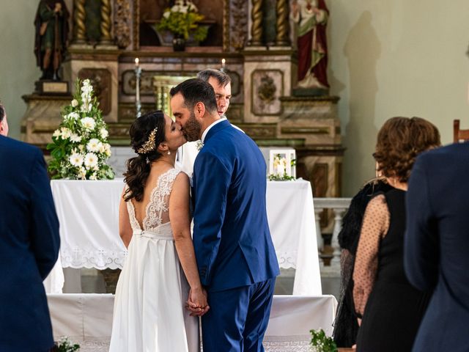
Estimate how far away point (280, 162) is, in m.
6.65
